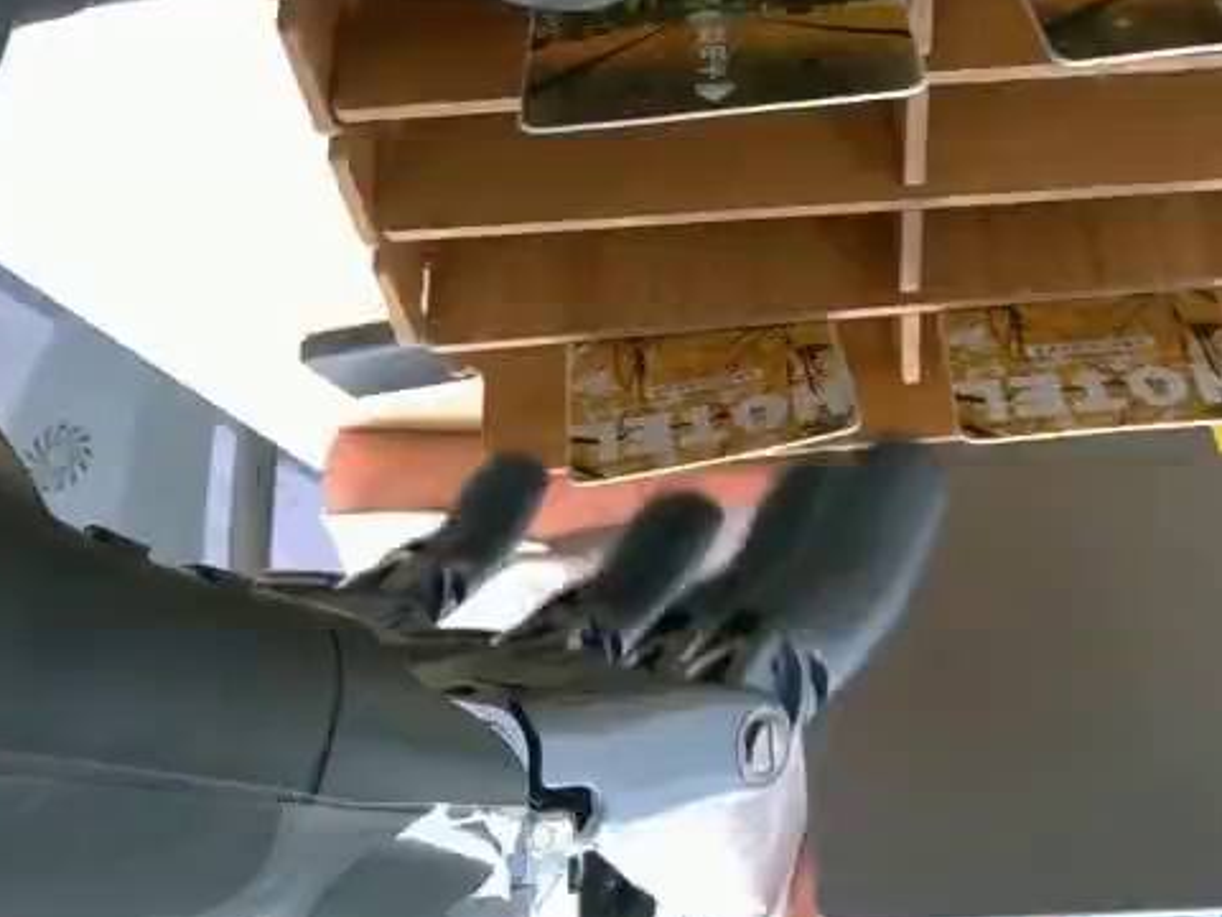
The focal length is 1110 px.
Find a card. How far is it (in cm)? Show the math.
Position in the image: (688, 398)
Edge pixels: (569, 413), (853, 388)
Span in pixels = sqrt((853 - 569)^2 + (413 - 388)^2) = 285 px
Real span ≈ 5.5 cm
Depth = focal length * real span / span in pixels = 1110 * 5.5 / 285 = 21.4 cm
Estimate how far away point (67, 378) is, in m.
1.43
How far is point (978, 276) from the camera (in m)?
0.22
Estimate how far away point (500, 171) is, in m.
0.21
